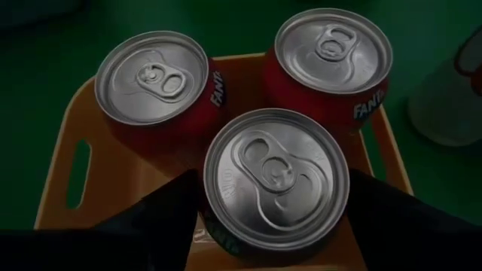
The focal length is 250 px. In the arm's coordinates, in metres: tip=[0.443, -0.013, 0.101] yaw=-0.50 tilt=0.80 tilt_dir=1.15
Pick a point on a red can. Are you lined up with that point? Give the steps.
Red can: pixel (276, 181)
Spot straight below the gripper: (266, 178)
Offset right in the picture ≈ 0.002 m
Offset up in the picture ≈ -0.008 m
Picture right, in the arm's axes = (cos(yaw), sin(yaw)) = (cos(-0.50), sin(-0.50)) = (0.878, -0.479)
Picture up, in the arm's axes = (-sin(yaw), cos(yaw)) = (0.479, 0.878)
Move = offset right * picture right + offset up * picture up = 0.002 * (0.878, -0.479) + (-0.008) * (0.479, 0.878) = (-0.002, -0.008) m
Goal = tip + move = (0.443, -0.013) + (-0.002, -0.008) = (0.441, -0.021) m
Distance to move = sqrt((-0.002)^2 + (-0.008)^2) = 0.008 m
Lined up (within 0.02 m)? 0.008 < 0.02, so yes
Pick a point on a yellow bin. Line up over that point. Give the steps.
Yellow bin: pixel (61, 181)
Spot straight below the gripper: (266, 178)
Offset right in the picture ≈ -0.130 m
Offset up in the picture ≈ 0.011 m
Picture right, in the arm's axes = (cos(yaw), sin(yaw)) = (cos(-0.50), sin(-0.50)) = (0.878, -0.479)
Picture up, in the arm's axes = (-sin(yaw), cos(yaw)) = (0.479, 0.878)
Move = offset right * picture right + offset up * picture up = -0.130 * (0.878, -0.479) + 0.011 * (0.479, 0.878) = (-0.109, 0.072) m
Goal = tip + move = (0.443, -0.013) + (-0.109, 0.072) = (0.334, 0.059) m
Distance to move = sqrt((-0.109)^2 + 0.072^2) = 0.131 m
Lined up to begin with (within 0.02 m)? 0.131 >= 0.02, so no
